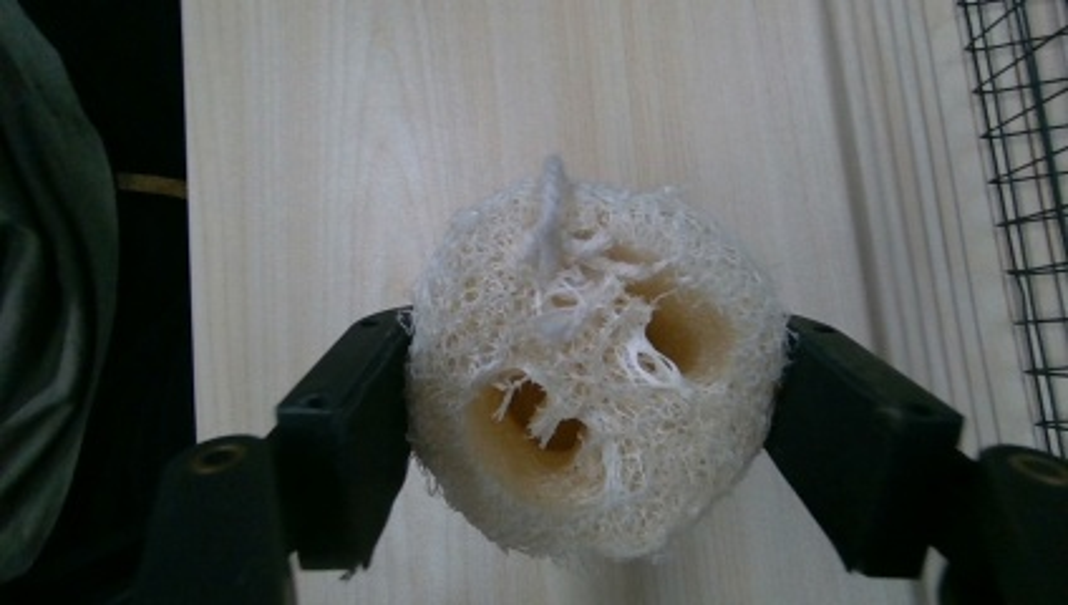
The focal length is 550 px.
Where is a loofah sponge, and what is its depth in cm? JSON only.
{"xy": [598, 346], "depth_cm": 7.6}
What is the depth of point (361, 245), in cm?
17.3
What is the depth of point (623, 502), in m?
0.076
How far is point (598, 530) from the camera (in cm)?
7.7
